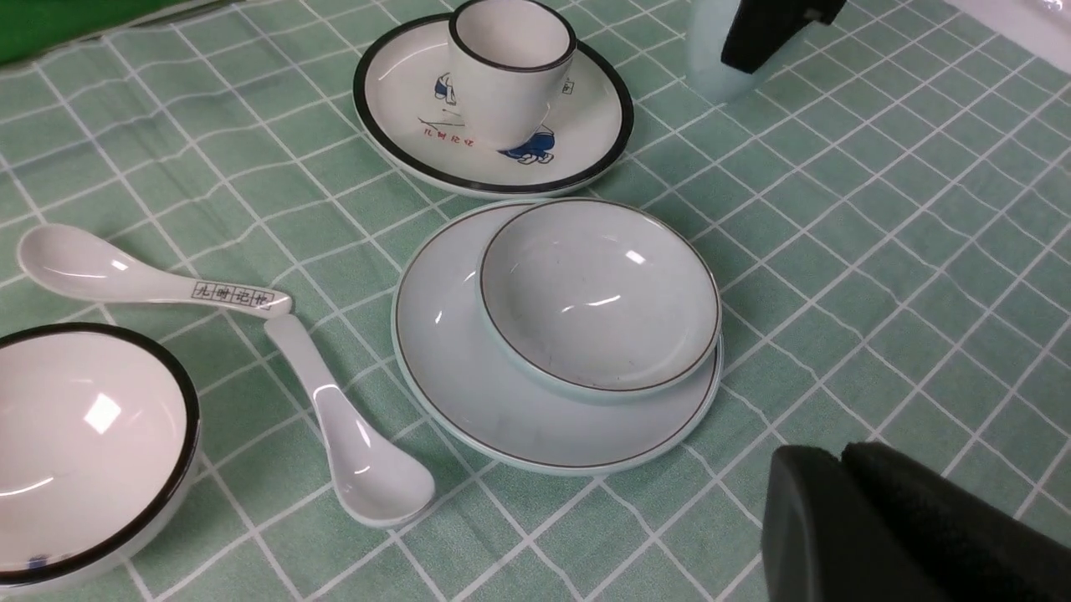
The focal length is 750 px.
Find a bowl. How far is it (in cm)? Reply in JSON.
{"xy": [600, 299], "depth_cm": 44.2}
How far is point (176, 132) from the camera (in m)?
0.478
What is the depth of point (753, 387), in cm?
43.1
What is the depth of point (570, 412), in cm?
39.5
